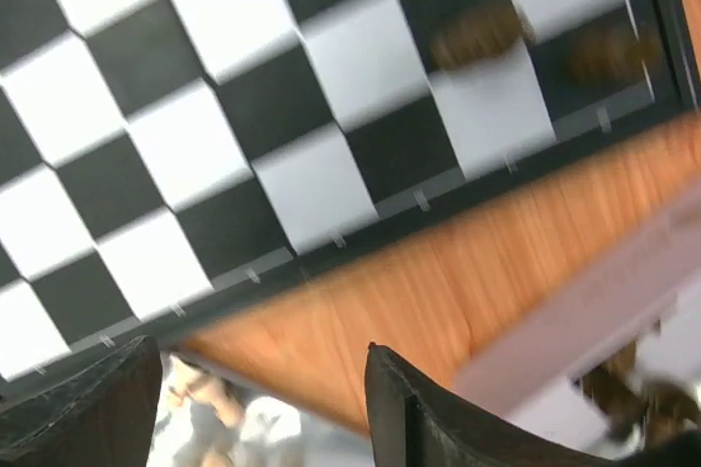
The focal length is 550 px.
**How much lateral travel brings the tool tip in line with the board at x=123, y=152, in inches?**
Left: 2.2 in.

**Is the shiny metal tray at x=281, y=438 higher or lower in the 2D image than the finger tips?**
Lower.

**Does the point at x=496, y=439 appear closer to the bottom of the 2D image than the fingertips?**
Yes.

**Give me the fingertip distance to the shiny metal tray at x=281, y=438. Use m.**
0.131 m.

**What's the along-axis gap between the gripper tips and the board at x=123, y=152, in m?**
0.092 m.

